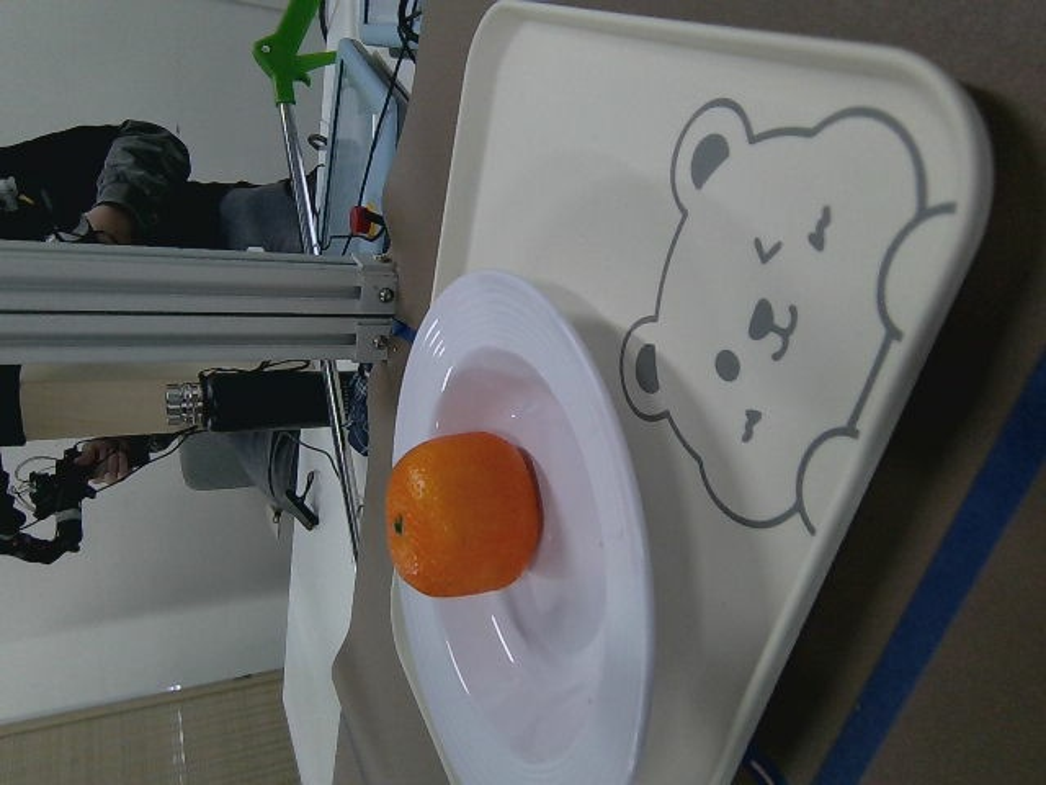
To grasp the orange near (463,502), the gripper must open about 2.6in.
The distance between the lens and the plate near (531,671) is 12.9in.
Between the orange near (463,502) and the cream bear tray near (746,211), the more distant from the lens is the orange.
